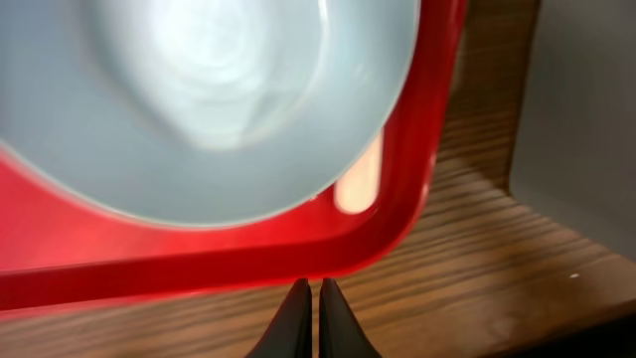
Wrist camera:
Tell me: pixel x=307, y=241 or pixel x=188, y=82, which is nearer the camera?
Pixel x=188, y=82.

Depth reading at pixel x=426, y=63?
139 millimetres.

How much further from the camera does pixel x=243, y=284 appear to be than pixel x=174, y=25?
40 millimetres.

